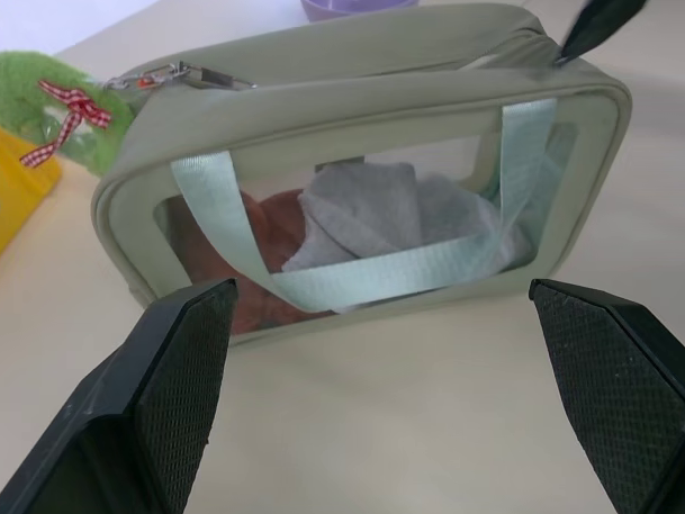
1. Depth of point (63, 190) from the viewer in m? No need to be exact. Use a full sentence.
Point (63, 190) lies at roughly 0.38 m from the camera.
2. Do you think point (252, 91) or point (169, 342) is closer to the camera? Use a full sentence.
Between point (252, 91) and point (169, 342), the one closer to the camera is point (169, 342).
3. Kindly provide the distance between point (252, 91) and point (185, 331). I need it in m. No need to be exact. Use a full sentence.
Measured in 3D, the distance from point (252, 91) to point (185, 331) is 0.14 m.
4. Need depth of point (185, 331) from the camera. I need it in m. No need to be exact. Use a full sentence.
From where the picture was taken, point (185, 331) is about 0.07 m away.
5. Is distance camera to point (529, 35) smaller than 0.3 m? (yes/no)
yes
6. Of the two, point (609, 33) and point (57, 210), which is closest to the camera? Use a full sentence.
The nearer to the camera, of point (609, 33) and point (57, 210), is point (609, 33).
